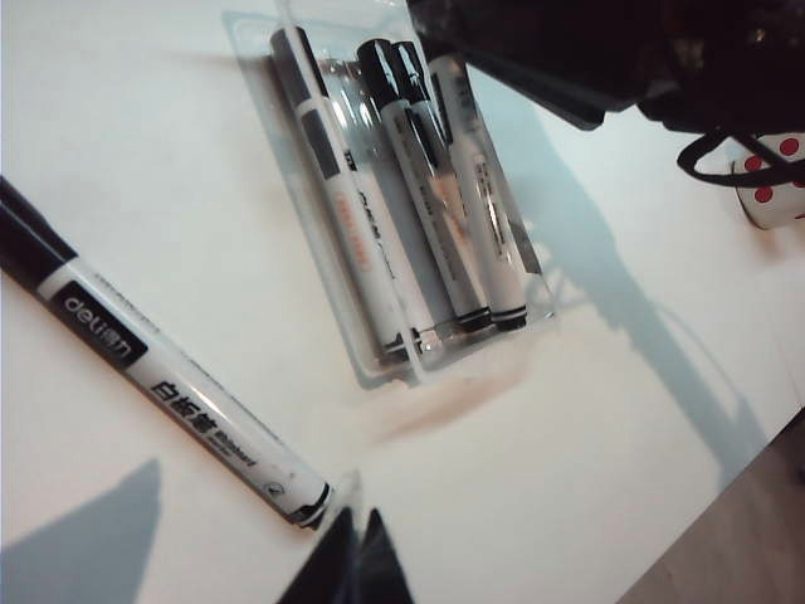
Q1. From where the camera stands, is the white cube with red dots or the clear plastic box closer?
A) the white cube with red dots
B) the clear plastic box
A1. B)

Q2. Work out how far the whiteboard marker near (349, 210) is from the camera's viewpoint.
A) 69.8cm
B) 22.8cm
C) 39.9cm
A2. B)

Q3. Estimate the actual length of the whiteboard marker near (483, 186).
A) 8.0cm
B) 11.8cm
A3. B)

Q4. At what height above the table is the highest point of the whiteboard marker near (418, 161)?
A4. 2.4cm

